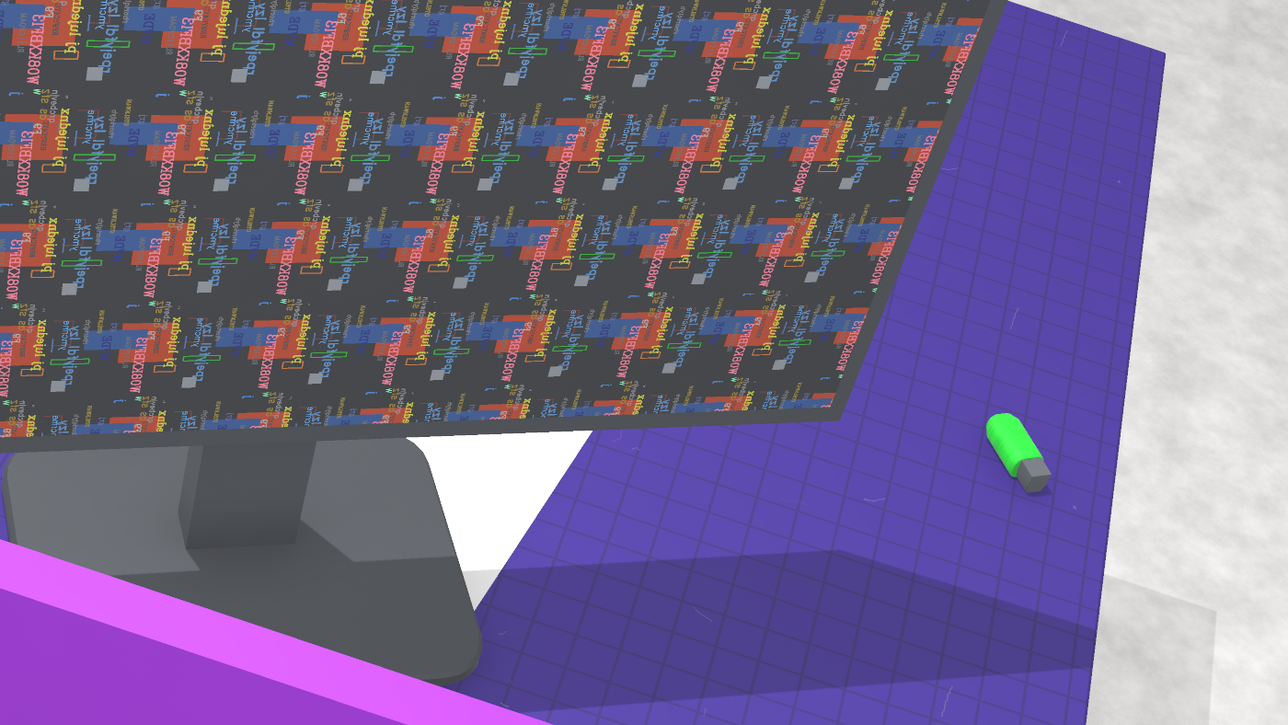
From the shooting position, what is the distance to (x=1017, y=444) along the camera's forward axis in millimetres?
1476

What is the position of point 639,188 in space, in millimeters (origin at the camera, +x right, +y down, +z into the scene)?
(-2, -79, 1178)

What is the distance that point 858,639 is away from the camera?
1.36 m

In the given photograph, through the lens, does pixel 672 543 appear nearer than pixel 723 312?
No

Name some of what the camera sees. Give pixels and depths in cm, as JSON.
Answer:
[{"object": "plug", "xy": [1017, 452], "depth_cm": 147.2}]

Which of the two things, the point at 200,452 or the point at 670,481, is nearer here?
the point at 200,452

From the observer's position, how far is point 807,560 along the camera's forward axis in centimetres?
139.1

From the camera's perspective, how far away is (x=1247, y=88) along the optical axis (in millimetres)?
3350

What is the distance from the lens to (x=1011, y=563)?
142.7 centimetres

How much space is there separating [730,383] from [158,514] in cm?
29.3

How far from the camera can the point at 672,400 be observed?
128.7cm

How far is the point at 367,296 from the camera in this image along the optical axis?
1.18 m

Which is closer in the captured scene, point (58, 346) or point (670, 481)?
point (58, 346)

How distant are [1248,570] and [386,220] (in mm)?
1715

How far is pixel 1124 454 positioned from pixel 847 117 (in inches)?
64.77

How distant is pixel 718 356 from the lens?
4.179 feet

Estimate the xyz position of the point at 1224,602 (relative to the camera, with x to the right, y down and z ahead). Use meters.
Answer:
(0.590, 0.243, 2.628)

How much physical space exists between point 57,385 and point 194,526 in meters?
0.14
